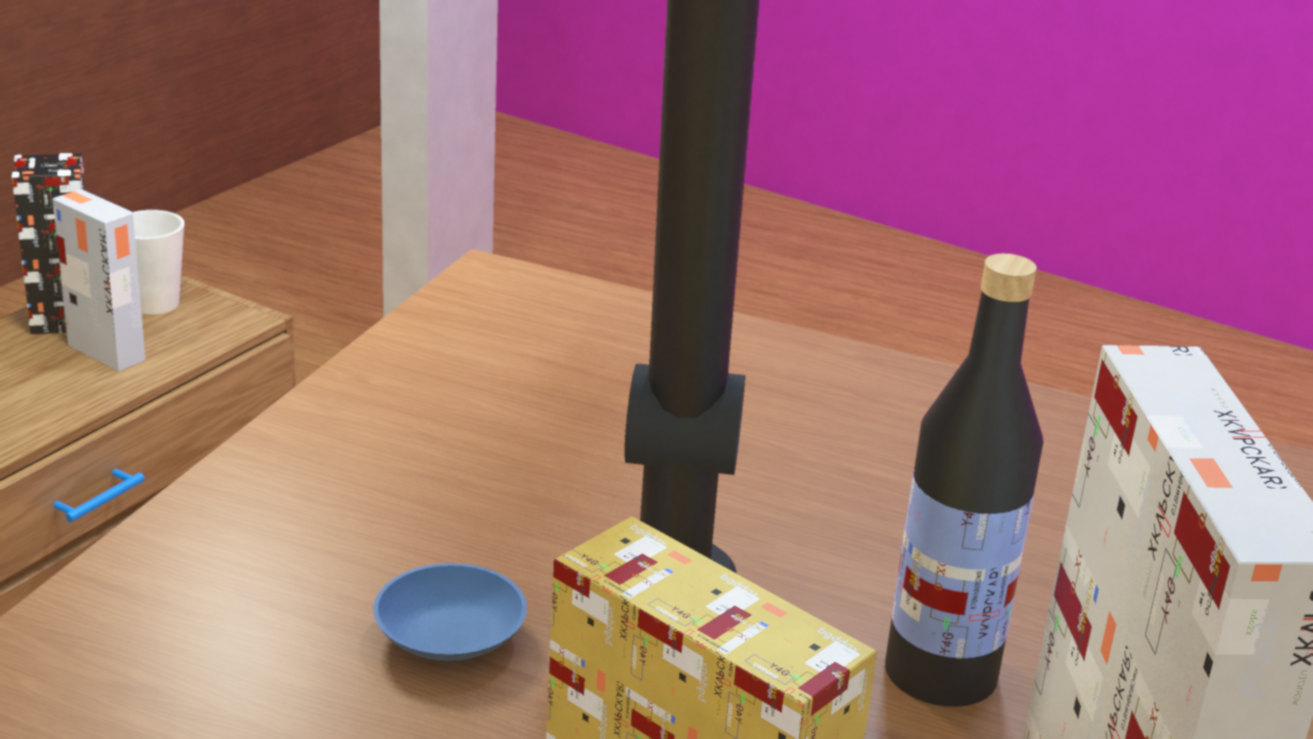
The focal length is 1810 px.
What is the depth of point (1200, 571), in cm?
85.8
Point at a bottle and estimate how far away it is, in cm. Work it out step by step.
Location: (969, 507)
Edges: (914, 468), (1034, 491)
Size in pixels = sqrt((1034 - 914)^2 + (491 - 468)^2) = 122 px
Physical size: about 7.4 cm
Depth = focal length * physical size / size in pixels = 1810 * 7.4 / 122 = 109.8 cm
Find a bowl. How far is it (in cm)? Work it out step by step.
Location: (449, 610)
Edges: (374, 616), (526, 606)
Size in pixels = sqrt((526 - 374)^2 + (616 - 606)^2) = 152 px
Physical size: about 10.1 cm
Depth = focal length * physical size / size in pixels = 1810 * 10.1 / 152 = 120.3 cm
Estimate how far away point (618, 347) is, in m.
1.592
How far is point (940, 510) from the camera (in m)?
1.119
